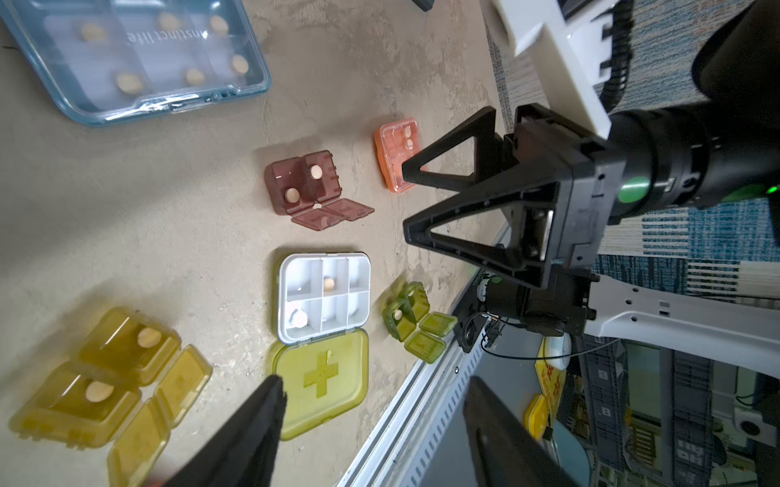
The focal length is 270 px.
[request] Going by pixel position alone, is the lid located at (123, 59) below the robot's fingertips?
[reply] No.
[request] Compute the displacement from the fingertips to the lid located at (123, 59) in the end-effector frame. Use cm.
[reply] 14.3 cm left, 10.2 cm up, 11.7 cm forward.
